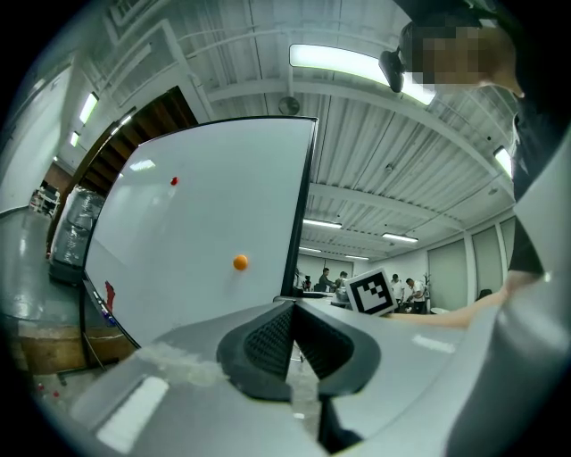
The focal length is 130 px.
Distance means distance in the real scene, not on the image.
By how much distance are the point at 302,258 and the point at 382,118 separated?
3466mm

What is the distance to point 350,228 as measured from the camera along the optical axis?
3.64 m

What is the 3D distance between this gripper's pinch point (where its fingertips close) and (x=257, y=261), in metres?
0.16

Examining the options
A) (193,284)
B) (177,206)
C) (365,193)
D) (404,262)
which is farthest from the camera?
(404,262)

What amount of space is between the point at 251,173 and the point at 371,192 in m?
2.66

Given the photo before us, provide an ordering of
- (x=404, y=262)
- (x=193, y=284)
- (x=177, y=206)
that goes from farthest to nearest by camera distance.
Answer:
(x=404, y=262)
(x=177, y=206)
(x=193, y=284)

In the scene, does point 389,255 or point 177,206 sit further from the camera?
point 389,255

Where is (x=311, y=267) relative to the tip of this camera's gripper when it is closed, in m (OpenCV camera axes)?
(0.659, 1.019, 3.554)

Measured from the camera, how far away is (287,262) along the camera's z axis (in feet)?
0.83

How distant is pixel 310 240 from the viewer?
3.89 metres

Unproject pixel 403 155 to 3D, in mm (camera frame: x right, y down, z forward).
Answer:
(1629, -1037, 1408)

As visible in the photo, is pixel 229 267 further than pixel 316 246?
No

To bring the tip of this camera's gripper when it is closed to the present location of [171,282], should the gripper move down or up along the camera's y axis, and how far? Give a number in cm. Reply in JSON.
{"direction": "down", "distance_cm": 7.3}

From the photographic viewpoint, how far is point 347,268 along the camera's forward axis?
376.5 centimetres

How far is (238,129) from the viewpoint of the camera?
1.385 feet

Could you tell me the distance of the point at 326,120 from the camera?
1330 mm

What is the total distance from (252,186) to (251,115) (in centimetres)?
178.8

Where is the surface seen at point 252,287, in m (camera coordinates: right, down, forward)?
(-0.067, 0.112, 0.239)

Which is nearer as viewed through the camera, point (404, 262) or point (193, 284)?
point (193, 284)

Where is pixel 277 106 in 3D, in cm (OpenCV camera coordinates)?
(-11.9, -144.7, 126.2)

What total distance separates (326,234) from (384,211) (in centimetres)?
168.6

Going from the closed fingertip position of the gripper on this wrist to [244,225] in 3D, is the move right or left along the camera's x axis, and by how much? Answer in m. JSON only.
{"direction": "left", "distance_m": 0.104}

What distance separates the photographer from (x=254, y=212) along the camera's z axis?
29.4cm

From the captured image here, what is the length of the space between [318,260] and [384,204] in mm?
2252

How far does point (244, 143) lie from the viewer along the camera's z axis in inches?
15.23

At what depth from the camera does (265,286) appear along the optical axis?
0.24m

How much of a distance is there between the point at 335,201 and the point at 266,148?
8.608 ft
